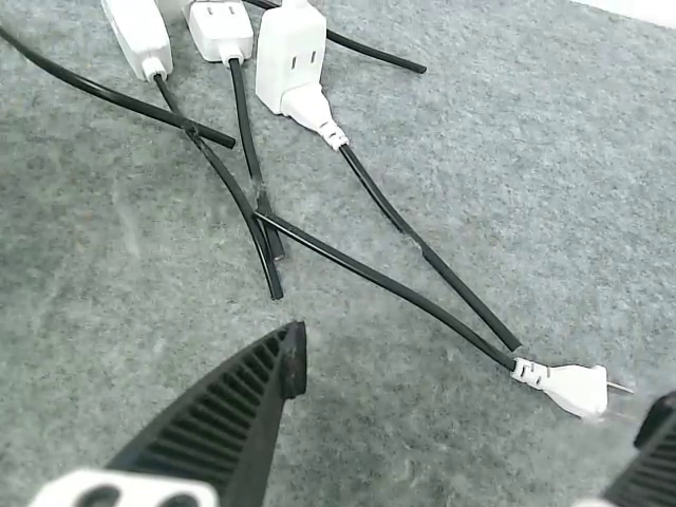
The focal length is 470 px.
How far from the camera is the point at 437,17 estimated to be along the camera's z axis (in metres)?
0.339

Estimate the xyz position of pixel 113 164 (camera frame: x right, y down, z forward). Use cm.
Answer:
(-10.5, -4.0, 21.4)

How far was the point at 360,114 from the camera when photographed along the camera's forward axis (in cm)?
26.9

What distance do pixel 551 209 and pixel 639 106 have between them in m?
0.146

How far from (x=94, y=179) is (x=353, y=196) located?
0.117 m

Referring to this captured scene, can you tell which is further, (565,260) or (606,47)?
(606,47)

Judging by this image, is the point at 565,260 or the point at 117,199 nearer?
the point at 117,199

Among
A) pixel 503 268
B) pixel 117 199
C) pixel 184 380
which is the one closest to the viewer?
pixel 184 380

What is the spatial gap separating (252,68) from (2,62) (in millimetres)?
121

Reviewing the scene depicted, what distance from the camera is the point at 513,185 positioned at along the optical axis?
10.59 inches

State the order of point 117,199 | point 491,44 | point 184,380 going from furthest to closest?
point 491,44 → point 117,199 → point 184,380

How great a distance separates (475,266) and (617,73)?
234mm

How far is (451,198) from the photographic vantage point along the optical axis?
25.3 centimetres

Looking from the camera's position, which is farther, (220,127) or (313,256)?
(220,127)

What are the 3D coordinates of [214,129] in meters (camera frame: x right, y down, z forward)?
(-0.066, -0.062, 0.238)

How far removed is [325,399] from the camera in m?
0.183

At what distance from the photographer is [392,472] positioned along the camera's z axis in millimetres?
176

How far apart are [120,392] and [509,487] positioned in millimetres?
148

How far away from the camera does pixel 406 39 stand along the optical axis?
1.036 feet

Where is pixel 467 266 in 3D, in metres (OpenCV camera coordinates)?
(0.058, 0.006, 0.232)

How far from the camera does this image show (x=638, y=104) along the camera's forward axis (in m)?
0.343

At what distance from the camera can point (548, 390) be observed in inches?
7.98

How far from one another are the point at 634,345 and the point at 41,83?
1.023 ft
